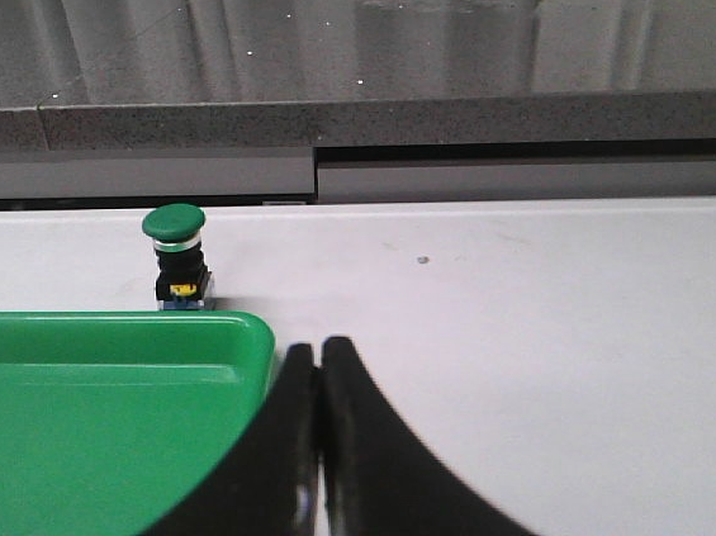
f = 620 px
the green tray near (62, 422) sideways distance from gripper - 6 inches left
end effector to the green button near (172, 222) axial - 10 inches
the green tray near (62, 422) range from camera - 13 inches
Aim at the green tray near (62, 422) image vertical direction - down
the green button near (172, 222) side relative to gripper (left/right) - left
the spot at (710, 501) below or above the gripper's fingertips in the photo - below
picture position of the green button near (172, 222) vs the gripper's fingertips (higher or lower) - higher
